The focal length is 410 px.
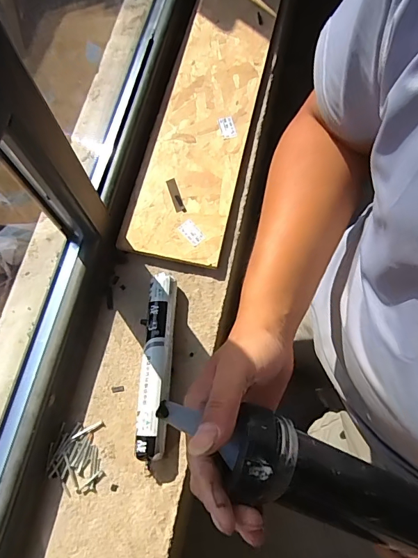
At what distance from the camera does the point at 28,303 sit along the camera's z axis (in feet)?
2.38

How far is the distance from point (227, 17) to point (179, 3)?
0.351 ft

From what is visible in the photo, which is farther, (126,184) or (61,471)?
(126,184)

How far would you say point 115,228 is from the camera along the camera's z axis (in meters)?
0.73

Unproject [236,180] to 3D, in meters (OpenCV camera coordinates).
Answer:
(0.051, -0.184, 0.763)

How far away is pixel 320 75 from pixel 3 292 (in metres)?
1.70

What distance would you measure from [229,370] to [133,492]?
44.7cm

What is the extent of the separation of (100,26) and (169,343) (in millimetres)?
713

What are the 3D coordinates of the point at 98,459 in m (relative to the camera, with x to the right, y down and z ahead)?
(-0.174, 0.282, 0.641)

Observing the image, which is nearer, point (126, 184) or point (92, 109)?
point (126, 184)

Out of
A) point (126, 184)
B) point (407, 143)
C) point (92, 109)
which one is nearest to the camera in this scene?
point (407, 143)

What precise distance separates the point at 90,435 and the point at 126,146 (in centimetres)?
50.9

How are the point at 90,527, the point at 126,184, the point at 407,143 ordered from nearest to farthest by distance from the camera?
the point at 407,143, the point at 90,527, the point at 126,184

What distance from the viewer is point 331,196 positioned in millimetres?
393

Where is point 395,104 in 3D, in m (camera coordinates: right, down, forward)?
(0.108, -0.101, 0.235)

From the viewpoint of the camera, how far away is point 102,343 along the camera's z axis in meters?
0.71

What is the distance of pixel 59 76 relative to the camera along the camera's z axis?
2.819 ft

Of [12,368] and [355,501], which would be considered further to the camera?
[12,368]

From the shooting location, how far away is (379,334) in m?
0.33

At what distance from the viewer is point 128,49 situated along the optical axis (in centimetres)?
90.3

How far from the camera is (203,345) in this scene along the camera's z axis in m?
0.69

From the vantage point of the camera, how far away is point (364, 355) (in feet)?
1.18

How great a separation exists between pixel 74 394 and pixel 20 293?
8.12 inches
